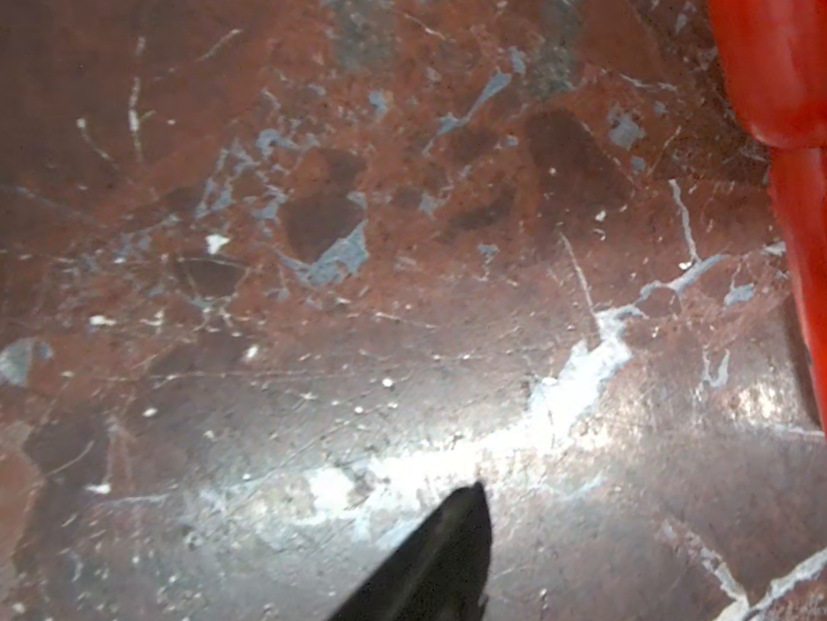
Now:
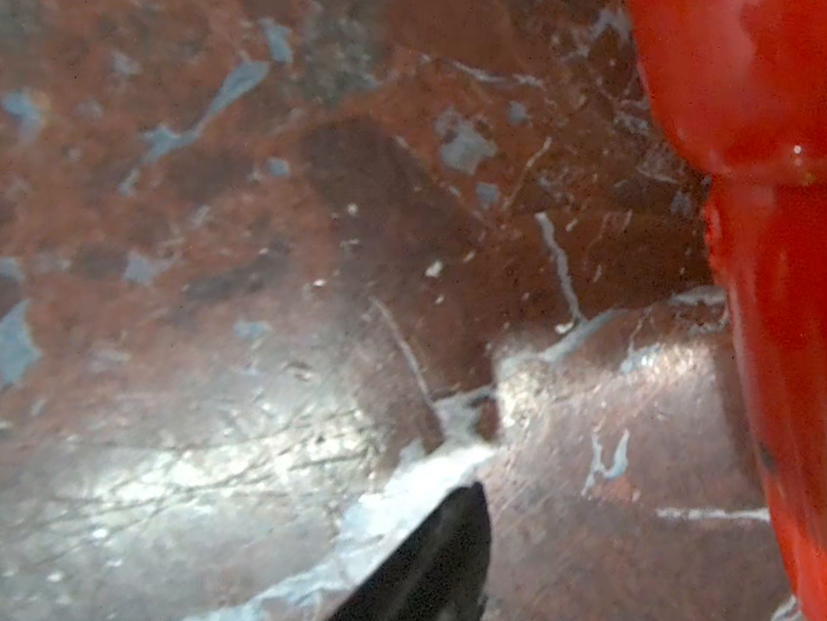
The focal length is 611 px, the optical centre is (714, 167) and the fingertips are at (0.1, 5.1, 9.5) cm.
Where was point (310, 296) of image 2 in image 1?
[523, 230]
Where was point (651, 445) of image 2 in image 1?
[747, 365]
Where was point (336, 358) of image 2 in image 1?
[536, 274]
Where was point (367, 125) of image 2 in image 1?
[565, 115]
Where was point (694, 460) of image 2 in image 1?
[780, 382]
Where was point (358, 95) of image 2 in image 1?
[561, 95]
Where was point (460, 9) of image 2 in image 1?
[626, 39]
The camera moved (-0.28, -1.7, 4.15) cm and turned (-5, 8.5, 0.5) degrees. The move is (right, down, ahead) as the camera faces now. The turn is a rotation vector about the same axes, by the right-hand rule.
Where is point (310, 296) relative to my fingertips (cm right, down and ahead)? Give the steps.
In image 1: (523, 230)
Lens distortion: small
With the camera's turn undone = (523, 230) rotated by (5, -8.5, -0.5) degrees = (420, 181)
Shift in y = 181 − 296 = -115 px
Pixels from centre = 181 − 167 = 14 px
Depth = (focal length × move down − pixels from centre × move ahead) / shift = (611 × (-1.7) − 14 × 4.15) / (-115) = (-1038.7 − 58.1) / (-115) = -1096.8 / (-115) = 9.5 cm
Right of the camera = (x − centre x) × depth / focal length = (310 − 714) × 9.5 / 611 = -6.3 cm
Down from the camera = (y − centre y) × depth / focal length = (296 − 167) × 9.5 / 611 = 2.0 cm
Offset = (right, down, depth) − fingertips = (-6.3, 2.0, 9.5) − (0.1, 5.1, 9.5) = (-6.4, -3.1, 0.0) cm
If I closed now, would that point be between the fingertips? no
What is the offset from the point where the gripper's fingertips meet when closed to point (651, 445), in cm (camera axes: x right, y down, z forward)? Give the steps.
In image 1: (747, 365)
Lens distortion: small
With the camera's turn undone = (747, 365) rotated by (5, -8.5, -0.5) degrees = (658, 308)
Shift in y = 308 − 445 = -137 px
Pixels from centre = 308 − 167 = 141 px
Depth = (focal length × move down − pixels from centre × move ahead) / shift = (611 × (-1.7) − 141 × 4.15) / (-137) = (-1038.7 − 585.15) / (-137) = -1623.85 / (-137) = 11.9 cm
Right of the camera ≈ -1.2 cm
Down from the camera ≈ 5.0 cm
Offset = (right, down, depth) − fingertips = (-1.2, 5.0, 11.9) − (0.1, 5.1, 9.5) = (-1.3, -0.1, 2.4) cm
If I closed now, would that point be between the fingertips? no
